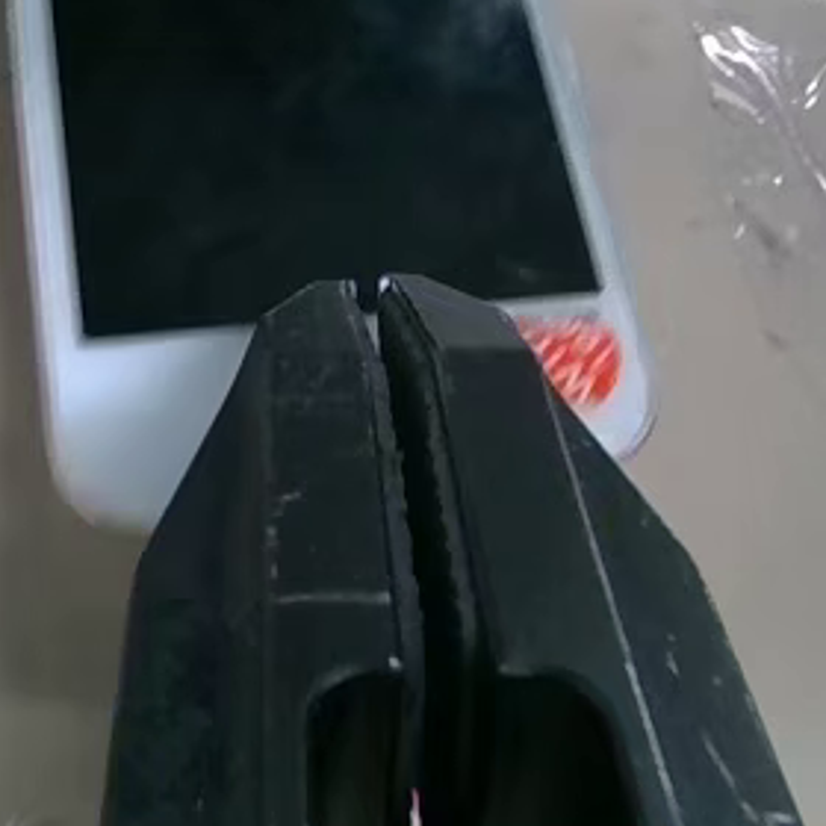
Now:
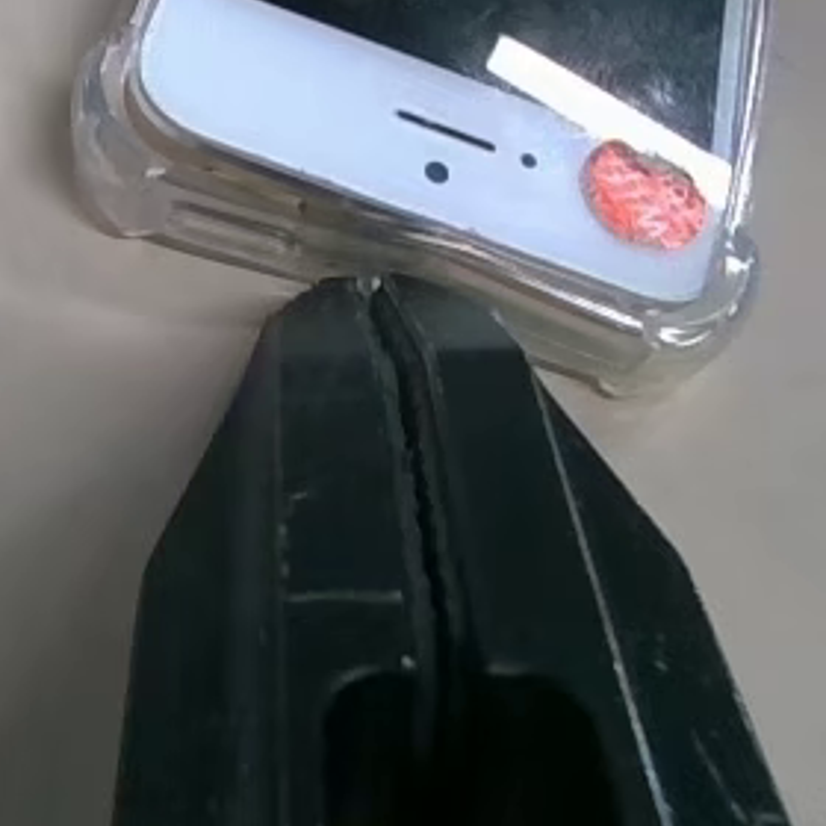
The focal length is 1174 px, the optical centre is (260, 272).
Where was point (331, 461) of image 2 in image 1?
on the gripper
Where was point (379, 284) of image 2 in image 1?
on the gripper
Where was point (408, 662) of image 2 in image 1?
on the gripper
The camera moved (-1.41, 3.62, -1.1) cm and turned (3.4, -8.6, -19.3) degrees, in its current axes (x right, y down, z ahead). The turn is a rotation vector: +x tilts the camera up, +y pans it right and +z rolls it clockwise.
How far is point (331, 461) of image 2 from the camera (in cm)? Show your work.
Match in image 1: it moves with the camera, so can't triangulate
Depth ≈ 6.8 cm
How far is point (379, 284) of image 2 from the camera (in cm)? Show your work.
Match in image 1: it moves with the camera, so can't triangulate
Depth ≈ 9.7 cm
